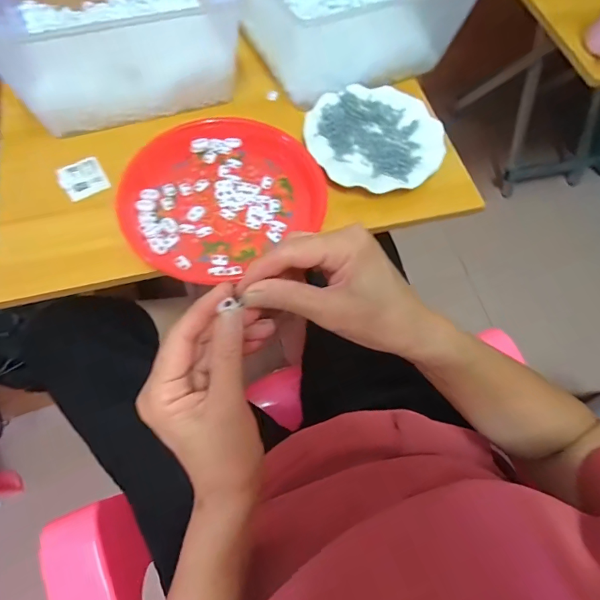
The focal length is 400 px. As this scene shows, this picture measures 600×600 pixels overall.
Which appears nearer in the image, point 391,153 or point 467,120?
point 391,153

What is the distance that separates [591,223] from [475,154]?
15.17 inches

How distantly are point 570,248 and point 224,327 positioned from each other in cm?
120.3

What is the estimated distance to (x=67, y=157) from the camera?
53.0cm

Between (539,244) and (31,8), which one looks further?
(539,244)

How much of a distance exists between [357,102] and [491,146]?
0.78 meters

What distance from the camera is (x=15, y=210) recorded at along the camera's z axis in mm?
478

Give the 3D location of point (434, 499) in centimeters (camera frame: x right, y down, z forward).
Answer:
(9.3, 13.9, 28.3)

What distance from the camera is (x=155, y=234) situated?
0.47 m

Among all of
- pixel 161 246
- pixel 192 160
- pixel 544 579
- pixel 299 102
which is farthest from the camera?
pixel 299 102

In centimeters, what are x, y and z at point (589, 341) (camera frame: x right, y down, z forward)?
(80.2, 11.4, 111.3)

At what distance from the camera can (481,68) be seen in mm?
1073

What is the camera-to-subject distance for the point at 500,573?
0.736 ft

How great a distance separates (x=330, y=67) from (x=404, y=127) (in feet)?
0.47

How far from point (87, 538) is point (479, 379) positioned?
347 millimetres

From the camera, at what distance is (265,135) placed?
52.4 cm

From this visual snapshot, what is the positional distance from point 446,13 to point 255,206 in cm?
38.7

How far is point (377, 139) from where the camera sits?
548 mm

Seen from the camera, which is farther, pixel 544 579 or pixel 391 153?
pixel 391 153

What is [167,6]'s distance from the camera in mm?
601

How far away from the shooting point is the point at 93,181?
19.52 inches

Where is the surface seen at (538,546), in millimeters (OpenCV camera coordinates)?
(132, 136, 226)

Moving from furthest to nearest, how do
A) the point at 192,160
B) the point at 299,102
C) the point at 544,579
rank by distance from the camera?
1. the point at 299,102
2. the point at 192,160
3. the point at 544,579
